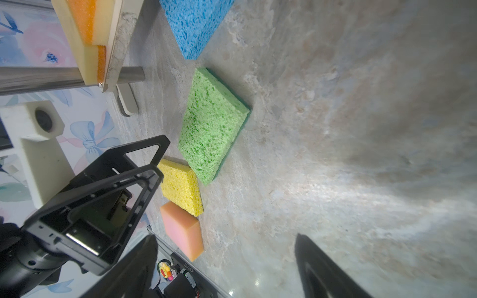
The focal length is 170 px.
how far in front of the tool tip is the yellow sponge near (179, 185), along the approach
0.165 metres

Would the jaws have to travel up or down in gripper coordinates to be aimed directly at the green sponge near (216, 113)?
Up

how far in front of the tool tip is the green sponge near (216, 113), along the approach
0.101 metres

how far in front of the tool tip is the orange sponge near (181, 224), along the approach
0.152 metres

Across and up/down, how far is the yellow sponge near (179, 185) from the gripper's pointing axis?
Left: 0.075 metres, down: 0.090 metres

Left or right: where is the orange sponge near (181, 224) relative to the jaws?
Left

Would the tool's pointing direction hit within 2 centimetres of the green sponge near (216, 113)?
Nope

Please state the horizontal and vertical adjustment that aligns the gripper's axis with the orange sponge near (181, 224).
Left: 0.077 metres, down: 0.161 metres

